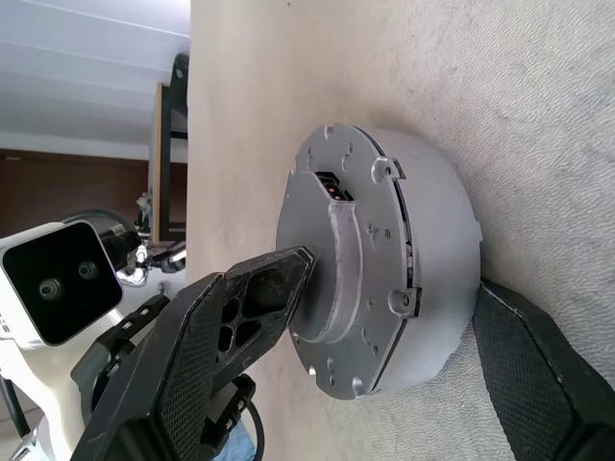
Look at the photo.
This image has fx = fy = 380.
The surface at (365, 216) is at a depth of 97 mm.
The surface at (110, 381) and the surface at (458, 323) differ in depth, and the closer of them is the surface at (110, 381).
The range from the camera to the motor housing at (437, 241) is 86 mm.
The surface at (610, 364) has a depth from the camera of 78 mm.
